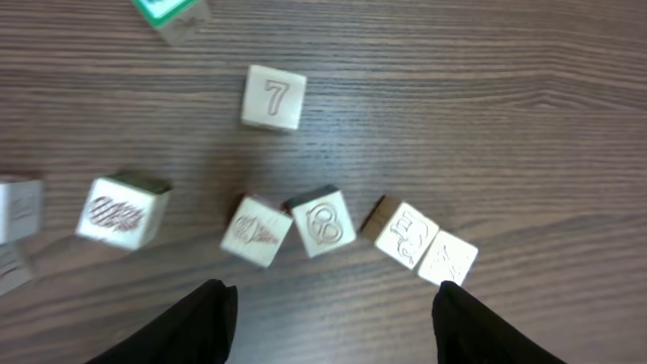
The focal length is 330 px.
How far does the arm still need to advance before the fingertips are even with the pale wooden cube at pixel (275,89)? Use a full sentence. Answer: Moving straight along its axis, the tool tip reaches the level of the pale wooden cube at pixel (275,89) after 105 mm.
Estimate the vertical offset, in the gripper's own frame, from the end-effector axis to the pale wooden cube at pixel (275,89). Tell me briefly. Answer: You'd move 40 mm up.
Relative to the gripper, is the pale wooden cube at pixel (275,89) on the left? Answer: yes
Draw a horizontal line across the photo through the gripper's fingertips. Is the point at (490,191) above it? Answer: Yes.
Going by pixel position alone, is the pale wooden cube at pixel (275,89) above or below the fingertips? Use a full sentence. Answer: In the image, the pale wooden cube at pixel (275,89) is above the fingertips.
